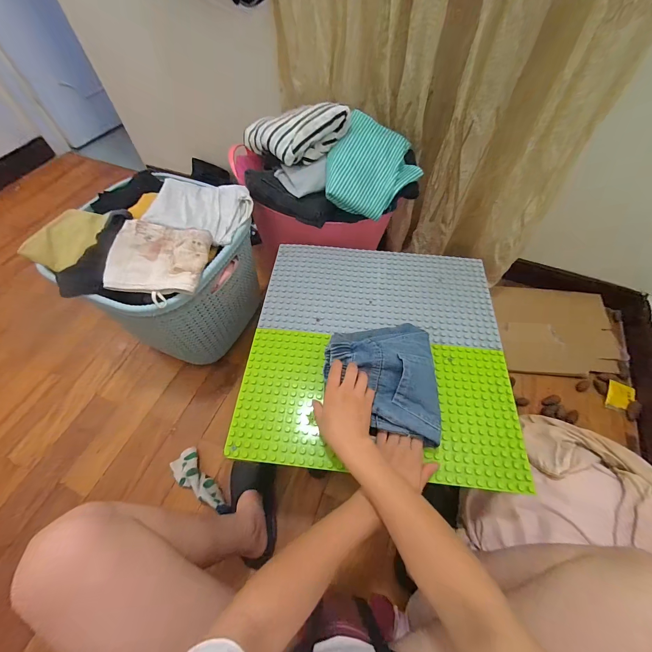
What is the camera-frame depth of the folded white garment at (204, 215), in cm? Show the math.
Edge pixels: (160, 189), (249, 219)
True size across the line of sight: about 22.2 cm
Size in pixels = sqrt((249 - 160)^2 + (219 - 189)^2) = 94 px
Focal length: about 290 px
Distance from the camera = focal length * true size / size in pixels = 290 * 22.2 / 94 = 68.5 cm
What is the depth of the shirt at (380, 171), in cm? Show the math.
Edge pixels: (394, 131), (347, 212)
True size across the line of sight: about 22.0 cm
Size in pixels = sqrt((394 - 347)^2 + (212 - 131)^2) = 94 px
Distance from the camera = focal length * true size / size in pixels = 290 * 22.0 / 94 = 67.9 cm
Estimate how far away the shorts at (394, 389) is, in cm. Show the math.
Edge pixels: (404, 323), (404, 436)
True size across the line of sight: about 20.2 cm
Size in pixels = 436 - 323 = 113 px
Distance from the camera = focal length * true size / size in pixels = 290 * 20.2 / 113 = 51.8 cm
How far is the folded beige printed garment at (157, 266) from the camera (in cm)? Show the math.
Edge pixels: (109, 249), (205, 267)
True size across the line of sight: about 20.0 cm
Size in pixels = sqrt((205 - 109)^2 + (267 - 249)^2) = 98 px
Distance from the camera = focal length * true size / size in pixels = 290 * 20.0 / 98 = 59.2 cm
